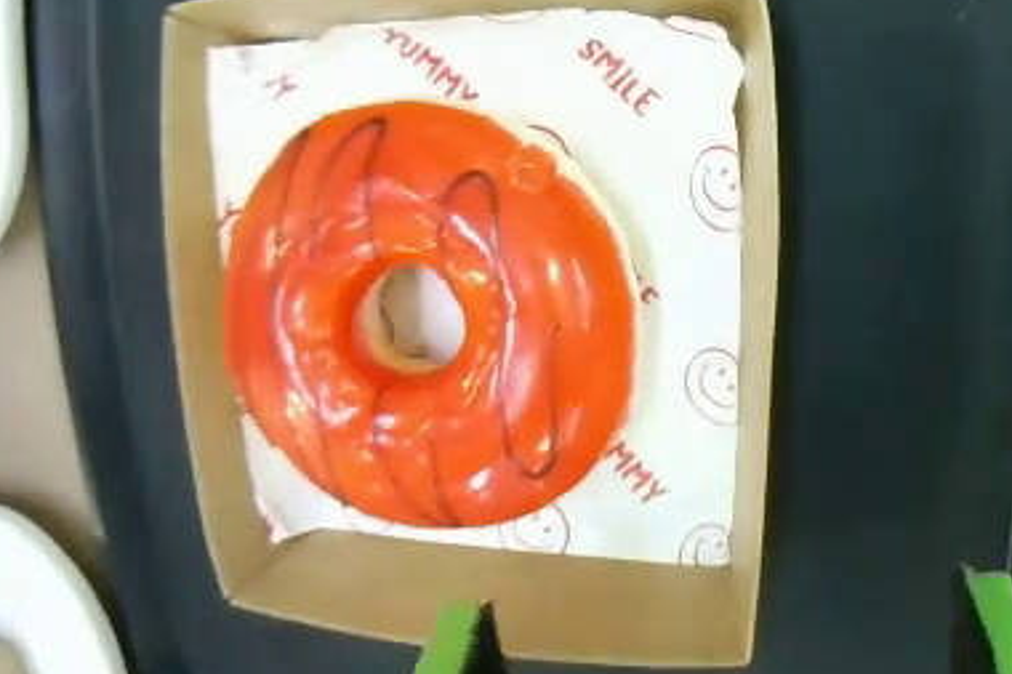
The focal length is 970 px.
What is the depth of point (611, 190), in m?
0.202
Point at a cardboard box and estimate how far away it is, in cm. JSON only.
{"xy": [563, 608], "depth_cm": 22.0}
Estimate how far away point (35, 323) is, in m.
0.257
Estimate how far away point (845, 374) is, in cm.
21.6
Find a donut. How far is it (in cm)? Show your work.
Position in the image: (470, 440)
Opposite edges: (428, 102), (428, 526)
Span in pixels = 526 - 102 = 424 px
True span ≈ 8.9 cm
Depth = focal length × true span / span in pixels = 970 × 8.9 / 424 = 20.4 cm
